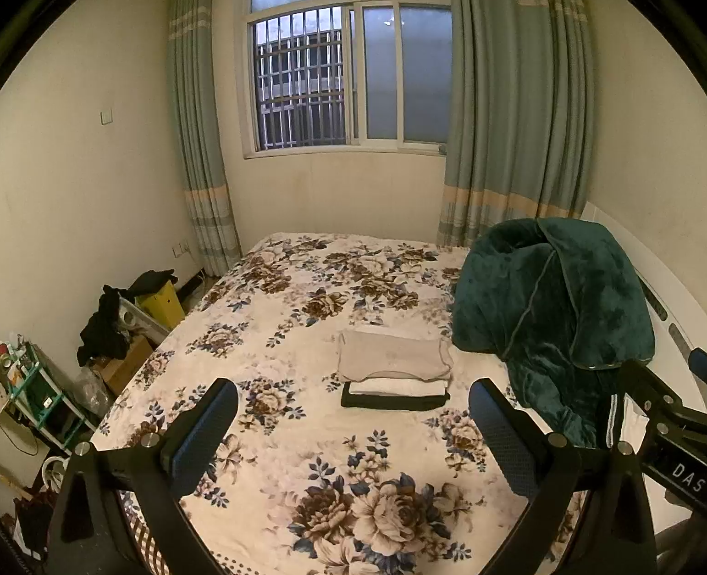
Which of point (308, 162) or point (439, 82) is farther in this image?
point (308, 162)

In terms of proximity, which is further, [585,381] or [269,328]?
[269,328]

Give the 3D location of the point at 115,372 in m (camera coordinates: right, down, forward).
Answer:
(-1.305, 0.448, 1.083)

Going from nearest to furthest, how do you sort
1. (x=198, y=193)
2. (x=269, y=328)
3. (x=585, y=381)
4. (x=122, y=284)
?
(x=585, y=381) → (x=269, y=328) → (x=122, y=284) → (x=198, y=193)

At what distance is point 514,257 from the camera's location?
95.3 centimetres

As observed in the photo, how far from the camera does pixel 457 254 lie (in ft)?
4.577

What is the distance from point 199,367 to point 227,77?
1.807 m

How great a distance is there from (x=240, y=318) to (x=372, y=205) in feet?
3.517

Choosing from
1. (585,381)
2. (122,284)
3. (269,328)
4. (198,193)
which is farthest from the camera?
(198,193)

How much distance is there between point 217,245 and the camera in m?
1.998

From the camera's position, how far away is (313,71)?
1424 mm

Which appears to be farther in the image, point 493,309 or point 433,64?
point 433,64

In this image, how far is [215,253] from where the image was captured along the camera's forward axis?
2.038m

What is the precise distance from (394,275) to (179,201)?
1731 mm

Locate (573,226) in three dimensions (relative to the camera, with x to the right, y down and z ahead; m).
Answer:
(0.887, -0.255, 0.867)

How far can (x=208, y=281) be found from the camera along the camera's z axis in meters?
2.197

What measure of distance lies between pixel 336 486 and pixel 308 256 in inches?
43.60

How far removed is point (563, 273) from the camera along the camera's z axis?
792 mm

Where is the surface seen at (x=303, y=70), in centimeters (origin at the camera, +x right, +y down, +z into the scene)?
(-32.2, -142.6, 143.2)

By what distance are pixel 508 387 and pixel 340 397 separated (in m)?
0.525

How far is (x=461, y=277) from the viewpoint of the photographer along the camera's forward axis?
1.027m

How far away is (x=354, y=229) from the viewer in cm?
181.9

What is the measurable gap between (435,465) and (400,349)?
33.3 cm
